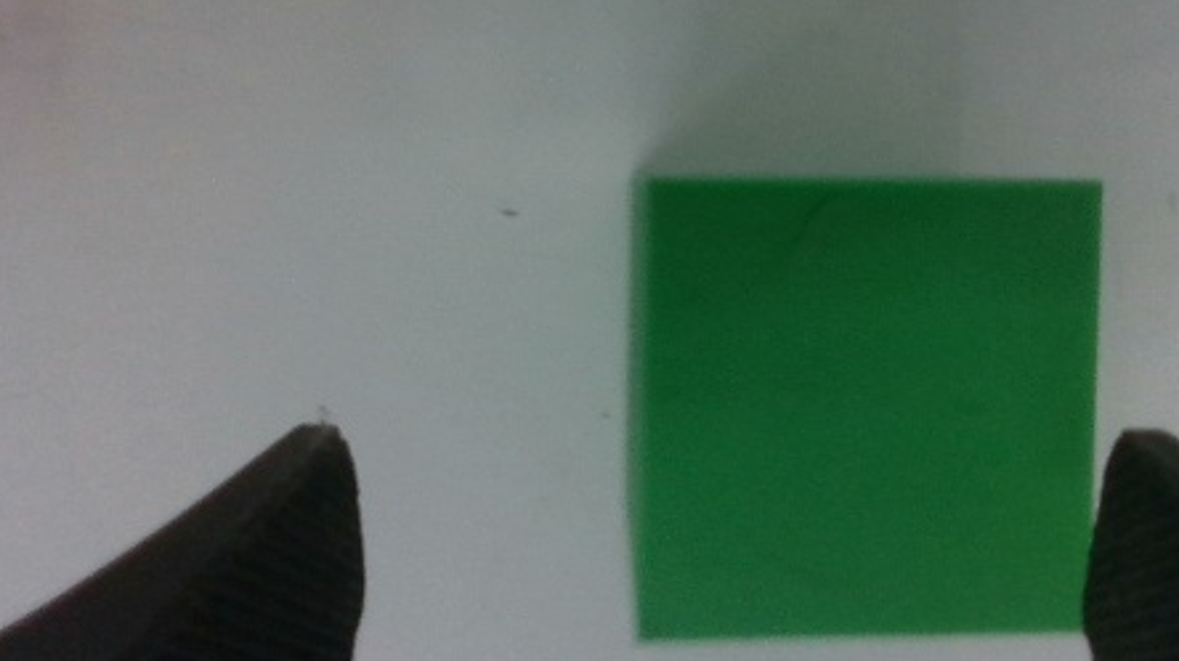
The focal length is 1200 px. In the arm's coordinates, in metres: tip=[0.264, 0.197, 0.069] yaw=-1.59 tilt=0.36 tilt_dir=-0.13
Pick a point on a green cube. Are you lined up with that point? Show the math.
Green cube: pixel (864, 333)
Where the gripper would land: (700, 463)
Gap right in the picture ≈ 0.020 m
Gap up in the picture ≈ 0.016 m
Picture right, in the arm's axes = (cos(yaw), sin(yaw)) = (cos(-1.59), sin(-1.59)) = (-0.019, -1.000)
Picture up, in the arm's axes = (-sin(yaw), cos(yaw)) = (1.000, -0.019)
Move = gap right · picture right + gap up · picture up = 0.020 · (-0.019, -1.000) + 0.016 · (1.000, -0.019) = (0.016, -0.020) m
Goal = tip + move = (0.264, 0.197) + (0.016, -0.020) = (0.280, 0.177) m
Length of the move = √(0.016² + (-0.020)²) = 0.026 m
Lined up (within 0.02 m)? 0.026 ≥ 0.02, so no
